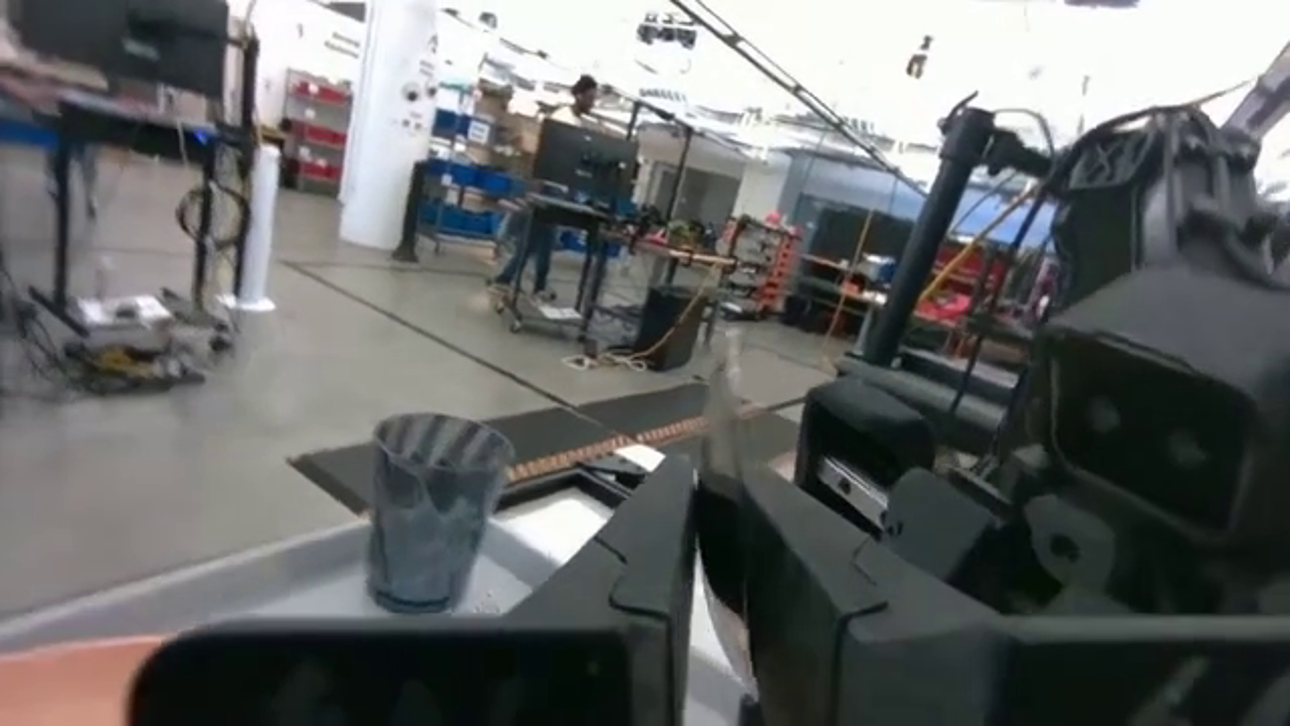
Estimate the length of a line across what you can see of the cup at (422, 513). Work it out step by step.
True span ≈ 7.2 cm
Edges: (372, 510), (489, 518)
Span in pixels = √((489 - 372)² + (518 - 510)²) = 117 px
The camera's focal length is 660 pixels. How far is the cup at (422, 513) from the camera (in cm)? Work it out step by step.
Depth = focal length · true span / span in pixels = 660 · 7.2 / 117 = 40.6 cm
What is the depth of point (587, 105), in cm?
547.4
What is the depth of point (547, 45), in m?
5.49
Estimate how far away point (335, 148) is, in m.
5.73
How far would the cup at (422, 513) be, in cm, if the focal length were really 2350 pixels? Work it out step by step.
Depth = focal length · true span / span in pixels = 2350 · 7.2 / 117 = 144.6 cm
